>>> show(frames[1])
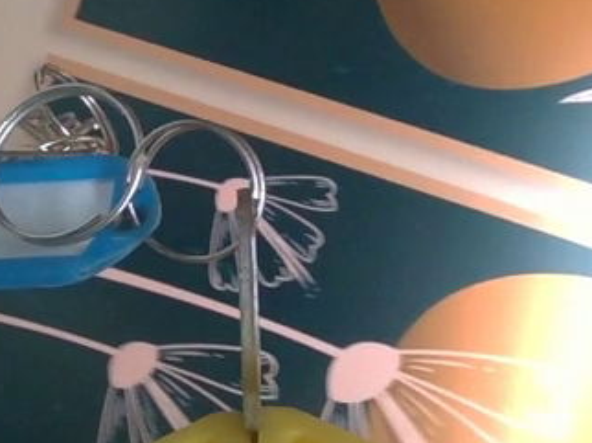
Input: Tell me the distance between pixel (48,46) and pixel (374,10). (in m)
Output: 0.254 metres.
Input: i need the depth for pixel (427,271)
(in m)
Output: 0.538 metres.
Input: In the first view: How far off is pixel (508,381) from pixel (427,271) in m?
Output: 0.096 metres.
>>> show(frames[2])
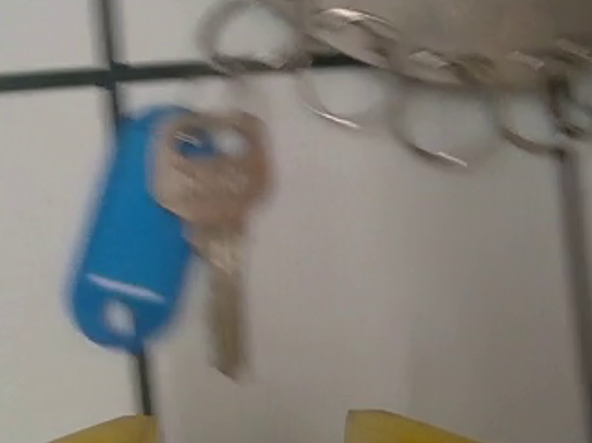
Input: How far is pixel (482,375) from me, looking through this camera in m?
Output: 0.165 metres.
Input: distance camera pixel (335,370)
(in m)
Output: 0.155 metres.
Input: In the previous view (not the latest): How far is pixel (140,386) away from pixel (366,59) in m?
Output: 0.299 metres.
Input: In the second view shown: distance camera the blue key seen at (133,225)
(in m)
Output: 0.140 metres.
